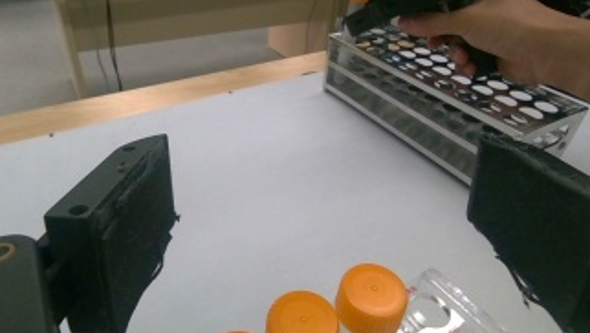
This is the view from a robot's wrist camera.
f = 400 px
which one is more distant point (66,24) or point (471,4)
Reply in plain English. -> When point (66,24) and point (471,4) are compared by camera distance, the farther is point (66,24).
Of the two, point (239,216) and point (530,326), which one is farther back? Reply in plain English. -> Checking point (239,216) against point (530,326), the farther from the camera turns out to be point (239,216).
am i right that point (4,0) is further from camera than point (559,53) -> yep
